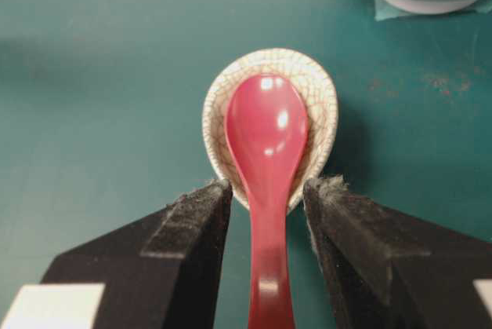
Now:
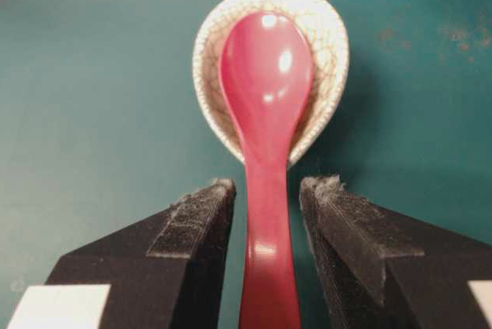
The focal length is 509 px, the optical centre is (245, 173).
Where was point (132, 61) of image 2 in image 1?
[150, 123]
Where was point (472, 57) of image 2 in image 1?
[453, 101]
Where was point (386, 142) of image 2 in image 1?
[378, 183]
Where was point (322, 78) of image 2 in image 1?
[316, 130]
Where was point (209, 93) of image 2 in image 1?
[217, 150]
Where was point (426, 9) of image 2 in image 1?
[410, 60]
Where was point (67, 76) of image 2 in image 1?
[94, 139]
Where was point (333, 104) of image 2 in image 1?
[325, 154]
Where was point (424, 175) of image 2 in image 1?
[413, 211]
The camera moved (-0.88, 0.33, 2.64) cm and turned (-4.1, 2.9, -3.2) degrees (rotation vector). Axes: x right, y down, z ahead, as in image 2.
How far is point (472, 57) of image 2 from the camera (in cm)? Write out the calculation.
Match in image 1: (453, 101)
Lens distortion: small
With the camera's turn undone = (453, 101) rotated by (4.1, -2.9, 3.2) degrees = (430, 76)
Shift in x = 430 - 472 = -42 px
Pixels from centre = 430 - 245 = 185 px
Depth = (focal length · move right - pixels from centre · move ahead) / shift = (509 · (-0.88) - 185 · 2.64) / (-42) = (-447.92 - 488.4) / (-42) = -936.32 / (-42) = 22.3 cm
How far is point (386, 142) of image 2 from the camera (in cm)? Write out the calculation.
Match in image 1: (378, 183)
Lens distortion: small
With the camera's turn undone = (378, 183) rotated by (4.1, -2.9, 3.2) degrees = (351, 153)
Shift in x = 351 - 386 = -35 px
Pixels from centre = 351 - 245 = 106 px
Depth = (focal length · move right - pixels from centre · move ahead) / shift = (509 · (-0.88) - 106 · 2.64) / (-35) = (-447.92 - 279.84) / (-35) = -727.76 / (-35) = 20.8 cm
